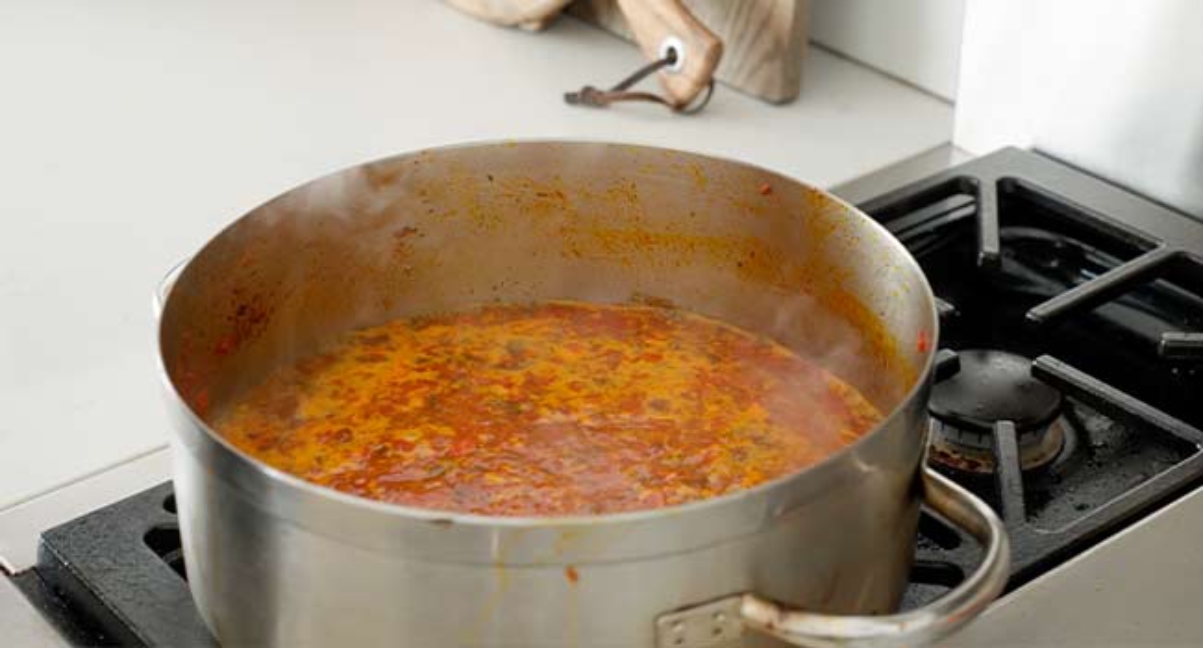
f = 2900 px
Question: How far off is the black burner cap from whoever took this picture? Answer in a sentence.
Answer: The camera sees the black burner cap at a depth of 1.44 m.

Question: how far is the black burner cap at (994, 393) from the pot rim at (556, 521) in real life
Answer in a sentence.
Answer: The Euclidean distance from the pot rim at (556, 521) to the black burner cap at (994, 393) measures 0.40 m.

Question: Which of the pot rim and the orange stew is at the front, depth-wise? Answer in a sentence.
Answer: Between the orange stew and the pot rim, the nearer to the camera turns out to be the pot rim.

Question: From where this photo was taken, how far away is pixel (683, 73)? Answer in a sentence.
Answer: The estimated depth of pixel (683, 73) from the camera is 1.79 m.

Question: Let me know the depth of pixel (611, 339). Tell me briefly.
Answer: From the lens, pixel (611, 339) is about 1.43 m away.

Question: Which is the more faraway one, pixel (741, 23) or pixel (304, 267)? Answer in a sentence.
Answer: Of pixel (741, 23) and pixel (304, 267), the more remote from the camera is pixel (741, 23).

